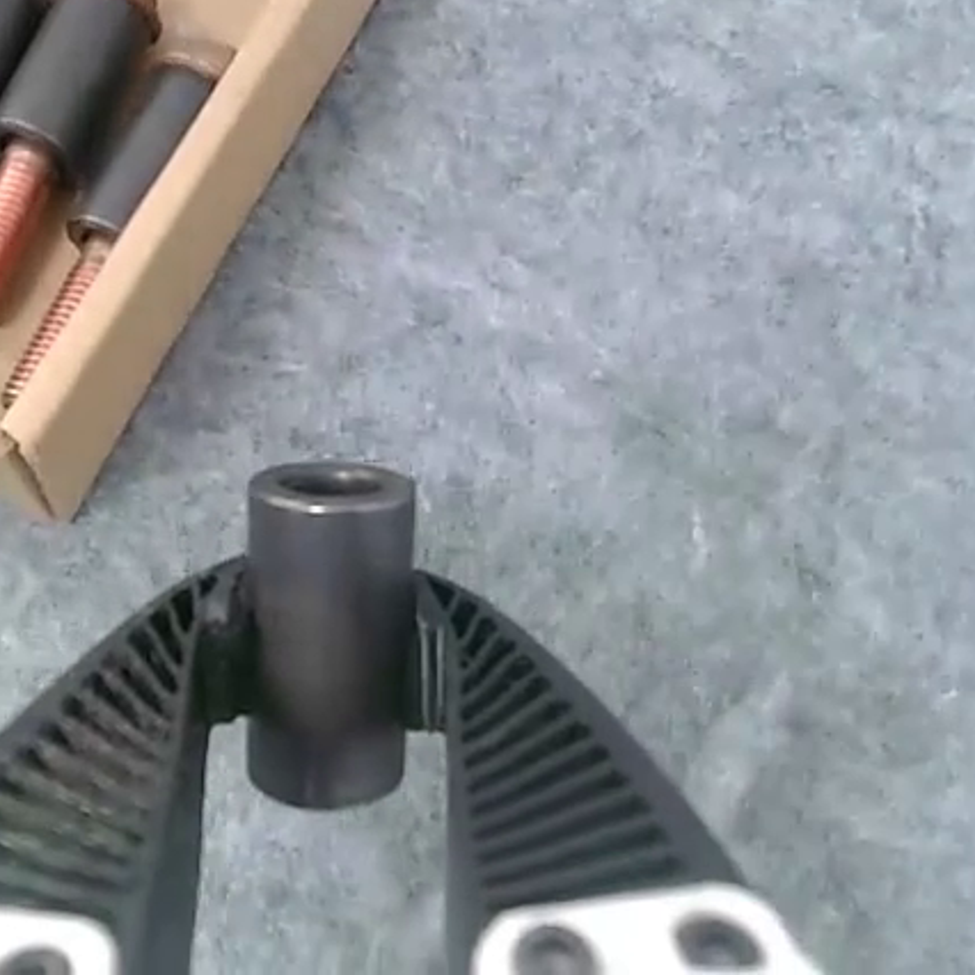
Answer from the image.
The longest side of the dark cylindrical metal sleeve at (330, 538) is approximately 4.0 cm.
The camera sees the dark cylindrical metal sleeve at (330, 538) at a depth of 11.5 cm.
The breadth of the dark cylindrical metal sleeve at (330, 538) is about 1.8 cm.
